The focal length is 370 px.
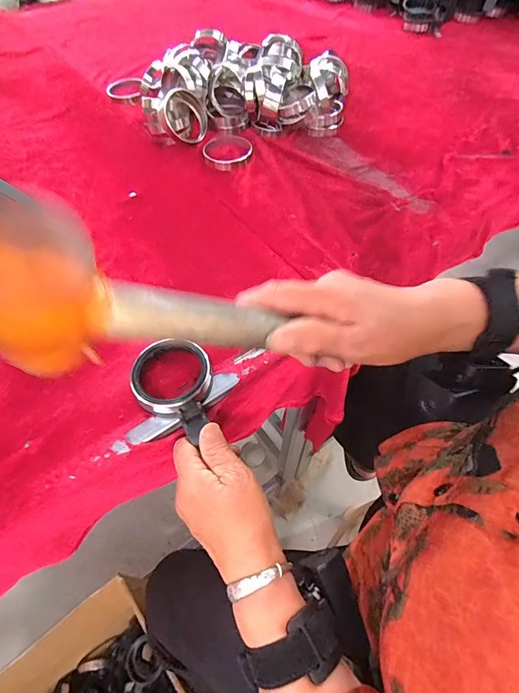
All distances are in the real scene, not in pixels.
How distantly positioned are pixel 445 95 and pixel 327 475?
2.836ft

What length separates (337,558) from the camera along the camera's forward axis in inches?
11.60

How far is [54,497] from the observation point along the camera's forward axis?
29.4 cm

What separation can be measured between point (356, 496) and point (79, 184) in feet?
3.033

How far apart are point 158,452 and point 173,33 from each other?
0.980 meters

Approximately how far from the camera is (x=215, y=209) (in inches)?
18.91

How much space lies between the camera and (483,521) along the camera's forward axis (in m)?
0.204

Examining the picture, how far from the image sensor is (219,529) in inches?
10.40

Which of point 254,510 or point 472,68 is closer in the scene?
point 254,510

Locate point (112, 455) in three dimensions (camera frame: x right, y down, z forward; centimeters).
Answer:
(-12.1, 9.0, 30.6)

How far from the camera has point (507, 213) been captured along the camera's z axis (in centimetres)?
52.1

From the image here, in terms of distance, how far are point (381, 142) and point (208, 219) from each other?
296 mm

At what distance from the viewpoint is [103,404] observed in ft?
1.089

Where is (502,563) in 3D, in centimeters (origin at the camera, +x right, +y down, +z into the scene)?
(12.2, 10.9, 18.6)

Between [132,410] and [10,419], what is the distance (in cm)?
10.4

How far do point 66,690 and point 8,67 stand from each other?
1.187 meters

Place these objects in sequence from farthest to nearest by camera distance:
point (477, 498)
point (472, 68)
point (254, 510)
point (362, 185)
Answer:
point (472, 68) → point (362, 185) → point (254, 510) → point (477, 498)

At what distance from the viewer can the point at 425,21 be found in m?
0.812

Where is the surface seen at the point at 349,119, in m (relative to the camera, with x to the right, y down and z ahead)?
(0.147, -0.371, 0.605)

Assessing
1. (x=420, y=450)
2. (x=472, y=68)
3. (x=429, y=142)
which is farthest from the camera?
(x=472, y=68)

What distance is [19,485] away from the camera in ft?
0.964

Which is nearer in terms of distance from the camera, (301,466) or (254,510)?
(254,510)

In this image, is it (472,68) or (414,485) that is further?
(472,68)
